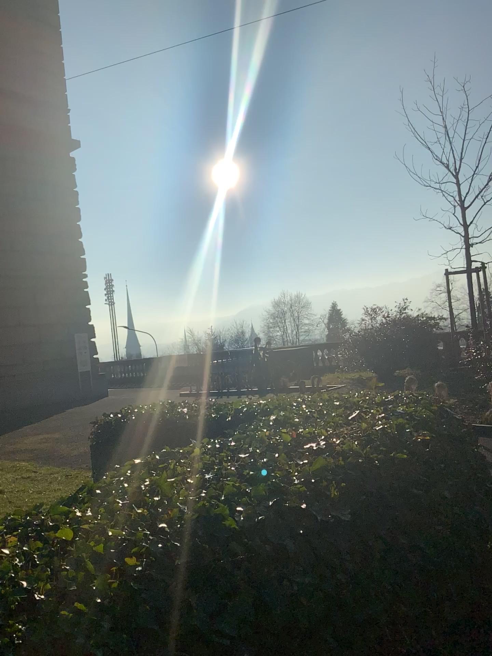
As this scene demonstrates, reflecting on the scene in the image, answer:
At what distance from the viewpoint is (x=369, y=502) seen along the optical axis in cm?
195

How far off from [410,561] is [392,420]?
0.89 meters

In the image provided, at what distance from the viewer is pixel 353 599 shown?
164cm

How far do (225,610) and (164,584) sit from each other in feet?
0.52

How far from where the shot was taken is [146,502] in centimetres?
164

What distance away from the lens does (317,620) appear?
4.77 feet

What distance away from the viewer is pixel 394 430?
99.2 inches

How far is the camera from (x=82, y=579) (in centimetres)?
117

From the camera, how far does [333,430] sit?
2381mm

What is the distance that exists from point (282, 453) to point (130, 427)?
2.79 meters

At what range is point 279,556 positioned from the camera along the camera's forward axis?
149 centimetres

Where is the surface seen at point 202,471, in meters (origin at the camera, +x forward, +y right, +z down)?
(1.91, -0.15, 0.53)

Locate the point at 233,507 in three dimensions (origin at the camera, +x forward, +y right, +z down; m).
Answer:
(1.61, -0.03, 0.55)

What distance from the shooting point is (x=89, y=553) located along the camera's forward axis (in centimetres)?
125

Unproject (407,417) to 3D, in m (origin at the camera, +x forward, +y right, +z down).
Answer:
(2.78, 0.83, 0.49)
